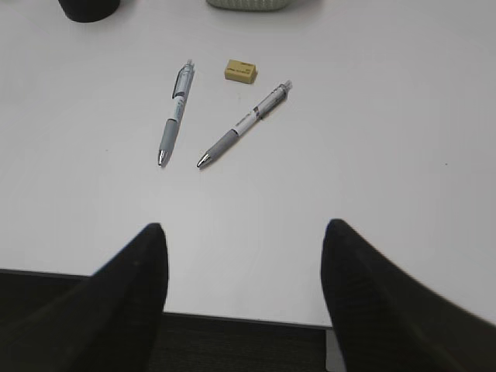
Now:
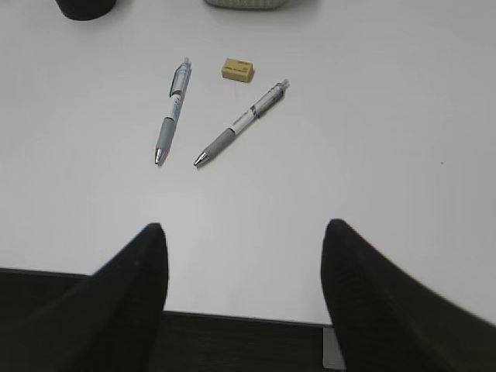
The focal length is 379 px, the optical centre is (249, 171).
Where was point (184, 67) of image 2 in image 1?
[187, 68]
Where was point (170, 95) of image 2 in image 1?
[173, 97]
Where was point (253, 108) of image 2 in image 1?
[255, 109]
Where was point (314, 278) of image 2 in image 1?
[316, 280]
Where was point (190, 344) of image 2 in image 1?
[192, 345]
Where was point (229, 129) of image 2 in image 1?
[232, 131]
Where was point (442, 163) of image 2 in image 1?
[445, 165]
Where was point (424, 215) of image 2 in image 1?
[427, 218]
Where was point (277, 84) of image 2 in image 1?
[280, 86]
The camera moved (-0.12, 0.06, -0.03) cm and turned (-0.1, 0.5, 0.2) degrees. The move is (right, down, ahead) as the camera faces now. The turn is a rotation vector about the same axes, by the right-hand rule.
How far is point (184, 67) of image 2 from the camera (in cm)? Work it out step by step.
In image 1: (187, 68)
Lens distortion: small
Without the rotation = (187, 68) rotated by (0.1, -0.5, -0.2) degrees = (183, 67)
Disparity in x = 183 - 184 = -1 px, too small to triangulate
Estimated depth: about 44.3 cm
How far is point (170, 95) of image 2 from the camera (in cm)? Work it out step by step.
In image 1: (173, 97)
Lens distortion: small
Without the rotation = (173, 97) rotated by (0.1, -0.5, -0.2) degrees = (169, 96)
Disparity in x = 169 - 170 = -1 px, too small to triangulate
Estimated depth: about 42.4 cm
